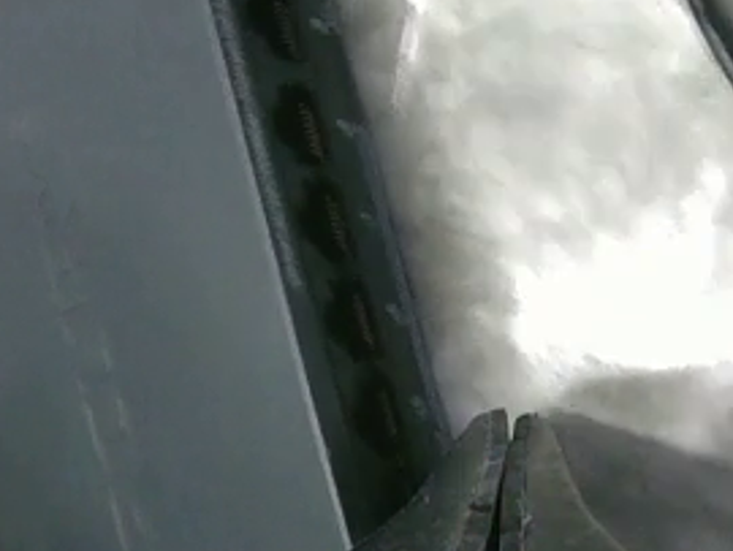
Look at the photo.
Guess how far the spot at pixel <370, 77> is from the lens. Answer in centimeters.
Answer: 16.7 cm.
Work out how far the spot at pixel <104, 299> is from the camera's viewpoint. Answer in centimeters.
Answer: 17.8 cm.
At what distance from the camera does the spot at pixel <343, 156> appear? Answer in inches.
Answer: 6.4 in.
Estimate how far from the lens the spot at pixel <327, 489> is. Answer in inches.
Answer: 5.8 in.
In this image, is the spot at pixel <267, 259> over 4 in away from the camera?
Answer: Yes.
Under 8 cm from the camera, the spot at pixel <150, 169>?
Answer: No.
